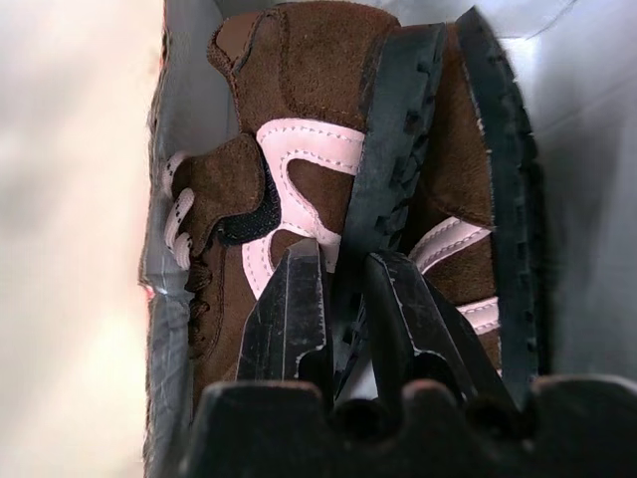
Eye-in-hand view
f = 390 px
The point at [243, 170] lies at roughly 12.1 cm from the camera.
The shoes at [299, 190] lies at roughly 11.2 cm from the camera.
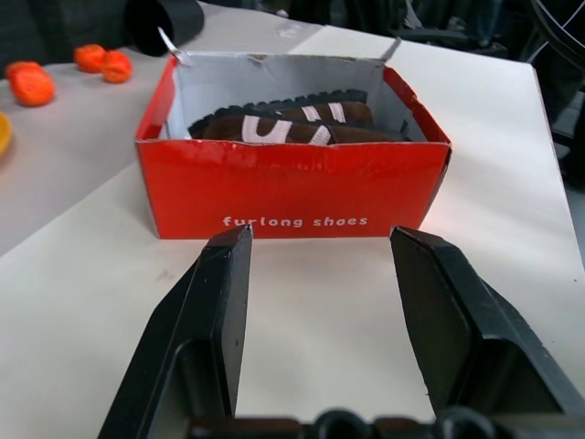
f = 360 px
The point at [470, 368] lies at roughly 6.3 cm from the camera.
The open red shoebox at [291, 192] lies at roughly 23.3 cm from the camera.
